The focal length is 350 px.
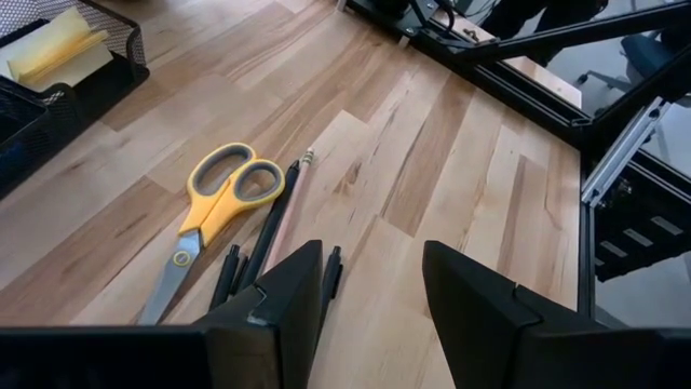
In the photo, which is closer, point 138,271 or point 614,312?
point 138,271

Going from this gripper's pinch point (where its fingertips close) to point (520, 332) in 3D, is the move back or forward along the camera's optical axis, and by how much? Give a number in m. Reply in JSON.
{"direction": "back", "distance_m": 0.052}

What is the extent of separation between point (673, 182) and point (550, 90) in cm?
22.9

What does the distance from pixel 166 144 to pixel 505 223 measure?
1.157 ft

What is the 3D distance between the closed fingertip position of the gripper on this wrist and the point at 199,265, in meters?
0.193

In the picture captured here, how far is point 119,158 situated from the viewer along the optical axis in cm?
28.1

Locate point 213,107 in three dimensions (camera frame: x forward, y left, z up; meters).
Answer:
(0.341, 0.132, 0.088)

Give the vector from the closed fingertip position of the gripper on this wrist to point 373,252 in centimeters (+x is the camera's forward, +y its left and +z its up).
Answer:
(20.2, -1.2, -3.0)

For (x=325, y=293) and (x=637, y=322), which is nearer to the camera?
(x=325, y=293)

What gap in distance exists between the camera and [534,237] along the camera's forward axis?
0.391 meters

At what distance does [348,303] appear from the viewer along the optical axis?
0.916 ft

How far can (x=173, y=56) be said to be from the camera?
0.359 m

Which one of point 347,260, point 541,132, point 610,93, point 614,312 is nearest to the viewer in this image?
point 347,260

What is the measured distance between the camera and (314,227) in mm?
307

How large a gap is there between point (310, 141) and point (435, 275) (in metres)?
0.284

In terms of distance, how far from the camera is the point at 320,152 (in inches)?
13.96

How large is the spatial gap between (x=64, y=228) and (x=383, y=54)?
1.362 ft

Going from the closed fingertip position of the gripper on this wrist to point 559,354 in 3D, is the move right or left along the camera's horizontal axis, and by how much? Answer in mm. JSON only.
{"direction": "right", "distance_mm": 20}

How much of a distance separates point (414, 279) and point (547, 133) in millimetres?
363

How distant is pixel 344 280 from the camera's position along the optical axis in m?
0.289

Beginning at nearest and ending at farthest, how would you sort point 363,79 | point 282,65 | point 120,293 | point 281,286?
point 281,286
point 120,293
point 282,65
point 363,79

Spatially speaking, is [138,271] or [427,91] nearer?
[138,271]

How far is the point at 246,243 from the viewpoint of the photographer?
27.9cm

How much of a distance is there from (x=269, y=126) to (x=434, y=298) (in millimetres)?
293

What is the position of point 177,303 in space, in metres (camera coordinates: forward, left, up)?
(0.239, 0.118, -0.073)

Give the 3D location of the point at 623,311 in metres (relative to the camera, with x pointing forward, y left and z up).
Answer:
(1.607, -1.282, -0.531)

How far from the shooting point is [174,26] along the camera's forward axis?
0.383m
